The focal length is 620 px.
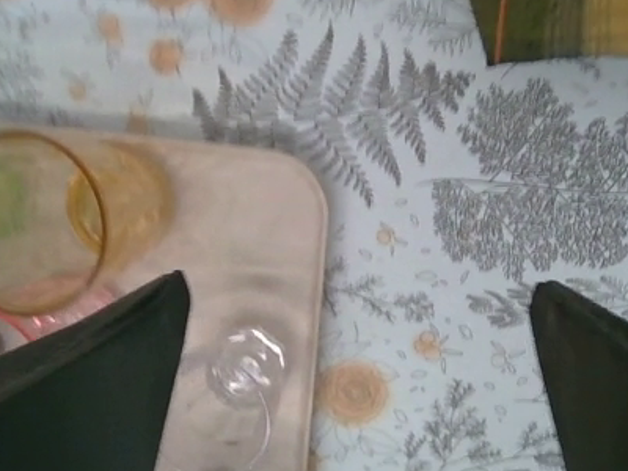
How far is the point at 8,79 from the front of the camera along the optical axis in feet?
1.24

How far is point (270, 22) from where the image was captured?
0.34m

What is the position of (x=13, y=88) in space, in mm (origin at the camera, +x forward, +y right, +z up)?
(377, -178, 87)

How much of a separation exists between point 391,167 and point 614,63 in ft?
0.42

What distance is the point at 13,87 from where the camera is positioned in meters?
0.38

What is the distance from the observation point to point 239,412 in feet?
1.23

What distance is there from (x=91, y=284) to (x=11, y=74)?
170 mm

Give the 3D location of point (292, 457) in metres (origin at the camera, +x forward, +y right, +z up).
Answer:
(0.372, -0.012, -0.131)

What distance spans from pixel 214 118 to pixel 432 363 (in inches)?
7.33

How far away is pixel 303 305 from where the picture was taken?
356mm

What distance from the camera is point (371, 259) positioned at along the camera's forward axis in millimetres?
347

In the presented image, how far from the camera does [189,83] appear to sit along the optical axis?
13.94 inches

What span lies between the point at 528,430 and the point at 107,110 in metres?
0.30

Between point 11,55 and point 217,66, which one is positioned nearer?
point 217,66

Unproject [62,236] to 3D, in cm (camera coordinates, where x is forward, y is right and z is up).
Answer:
(38.1, -14.9, 0.0)

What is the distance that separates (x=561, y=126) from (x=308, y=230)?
148 mm

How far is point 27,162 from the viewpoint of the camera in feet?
1.25

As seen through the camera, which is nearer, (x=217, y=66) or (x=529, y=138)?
(x=529, y=138)

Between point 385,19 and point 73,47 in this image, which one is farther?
point 73,47

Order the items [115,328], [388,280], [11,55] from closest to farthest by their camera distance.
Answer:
[115,328] < [388,280] < [11,55]

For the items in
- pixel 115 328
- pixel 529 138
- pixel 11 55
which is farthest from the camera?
pixel 11 55

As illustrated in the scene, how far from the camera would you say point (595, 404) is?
105 mm

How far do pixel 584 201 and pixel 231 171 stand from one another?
0.639ft
